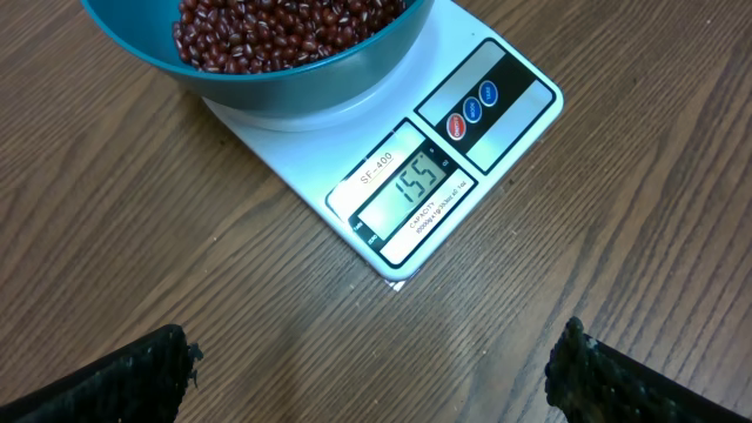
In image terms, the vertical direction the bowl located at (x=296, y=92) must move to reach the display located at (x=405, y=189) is down.
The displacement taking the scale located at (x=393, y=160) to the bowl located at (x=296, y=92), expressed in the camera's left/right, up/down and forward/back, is 42 mm left, 20 mm up and 58 mm back.
